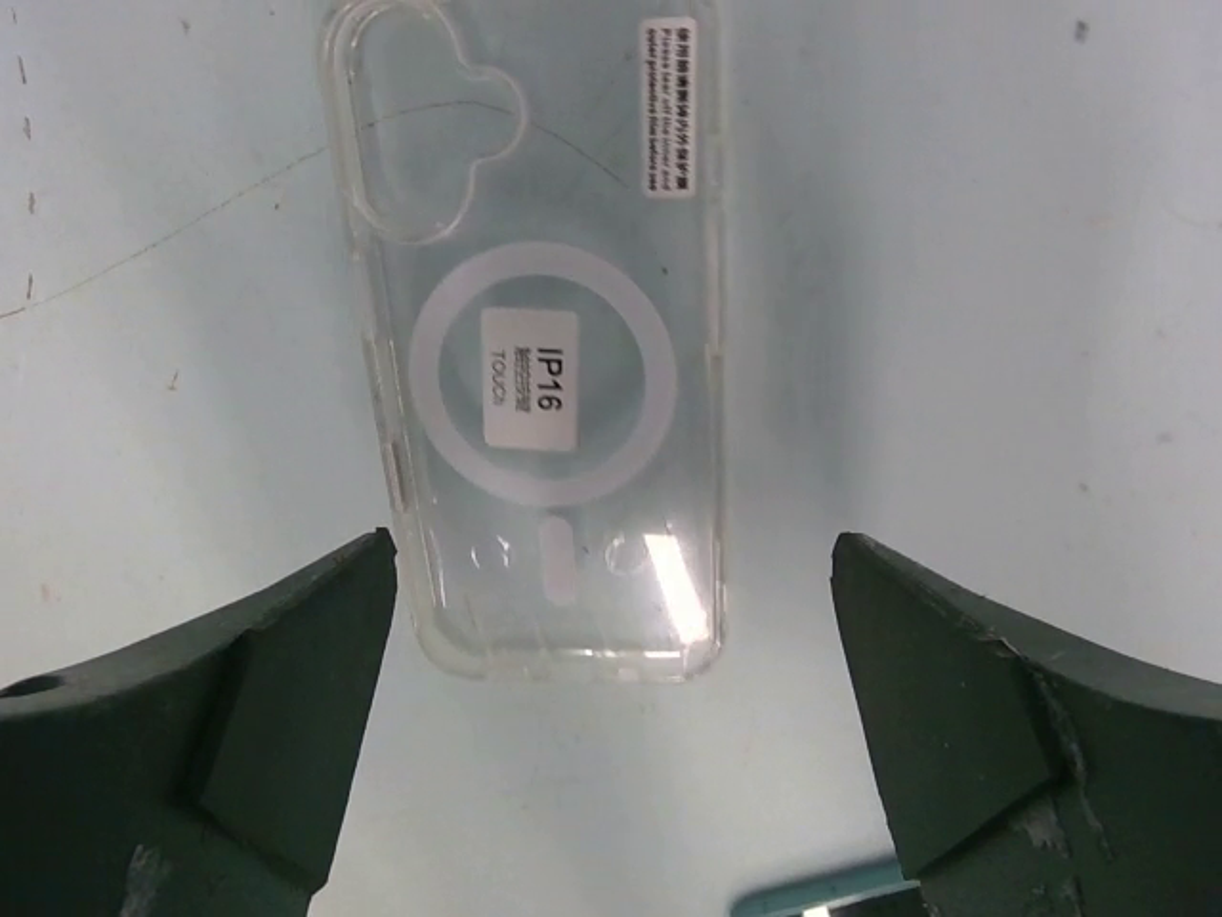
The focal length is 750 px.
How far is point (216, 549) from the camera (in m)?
0.188
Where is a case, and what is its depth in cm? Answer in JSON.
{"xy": [527, 144], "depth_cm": 14.5}
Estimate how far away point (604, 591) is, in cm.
17.9
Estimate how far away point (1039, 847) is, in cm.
7.6
